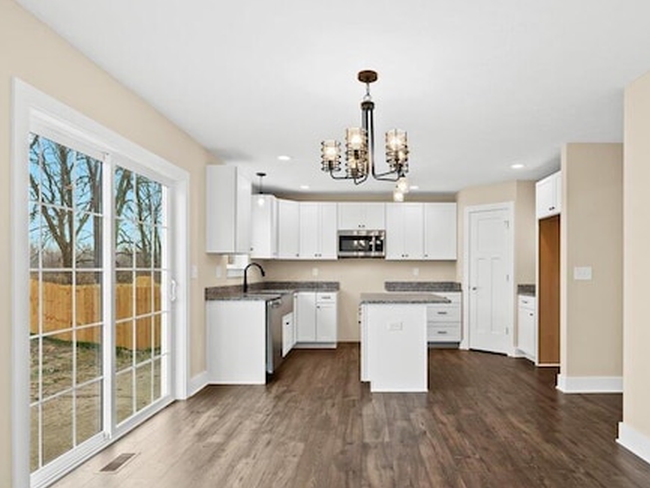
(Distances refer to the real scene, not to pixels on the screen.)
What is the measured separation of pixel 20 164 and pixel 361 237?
5.32m

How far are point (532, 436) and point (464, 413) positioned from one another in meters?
0.67

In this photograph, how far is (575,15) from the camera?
2.29 metres

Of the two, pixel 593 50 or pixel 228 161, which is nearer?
pixel 593 50

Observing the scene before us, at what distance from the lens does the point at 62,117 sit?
2764 mm

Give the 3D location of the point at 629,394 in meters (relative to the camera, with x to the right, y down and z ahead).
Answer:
(2.06, 1.02, 2.96)

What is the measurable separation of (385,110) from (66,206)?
2.31 metres

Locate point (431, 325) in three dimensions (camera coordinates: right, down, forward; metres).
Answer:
(1.63, 1.23, 6.95)

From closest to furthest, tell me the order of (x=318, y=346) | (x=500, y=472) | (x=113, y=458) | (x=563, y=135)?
(x=500, y=472), (x=113, y=458), (x=563, y=135), (x=318, y=346)

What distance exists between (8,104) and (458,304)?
5956 mm

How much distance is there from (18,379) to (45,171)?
114 cm

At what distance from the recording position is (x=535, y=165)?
544 cm

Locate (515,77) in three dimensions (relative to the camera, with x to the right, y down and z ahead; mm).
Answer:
(1253, -1084, 3041)

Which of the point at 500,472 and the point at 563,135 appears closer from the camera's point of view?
the point at 500,472

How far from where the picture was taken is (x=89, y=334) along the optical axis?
3.19 m

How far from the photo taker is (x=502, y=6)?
2244mm

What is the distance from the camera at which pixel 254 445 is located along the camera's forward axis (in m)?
3.18

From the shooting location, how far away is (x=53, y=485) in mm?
2674

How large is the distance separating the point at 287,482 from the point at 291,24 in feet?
8.00

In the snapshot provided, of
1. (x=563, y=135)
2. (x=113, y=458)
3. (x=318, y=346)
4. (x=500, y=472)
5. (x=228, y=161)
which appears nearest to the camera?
(x=500, y=472)

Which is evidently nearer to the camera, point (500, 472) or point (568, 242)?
point (500, 472)

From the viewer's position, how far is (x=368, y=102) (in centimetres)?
300

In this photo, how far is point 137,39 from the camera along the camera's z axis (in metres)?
2.75
